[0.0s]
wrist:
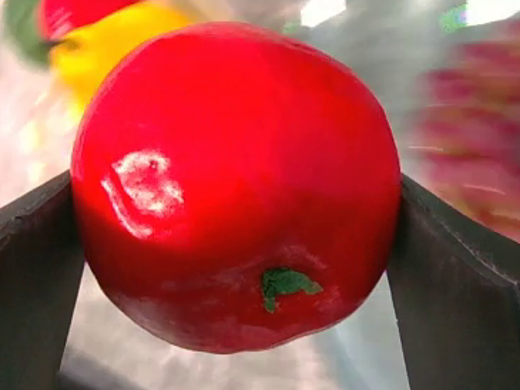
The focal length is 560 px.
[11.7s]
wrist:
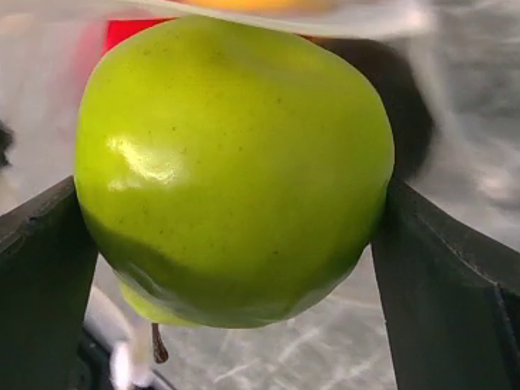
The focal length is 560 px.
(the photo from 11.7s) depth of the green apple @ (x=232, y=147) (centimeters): 10.0
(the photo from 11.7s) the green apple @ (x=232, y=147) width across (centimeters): 6.5
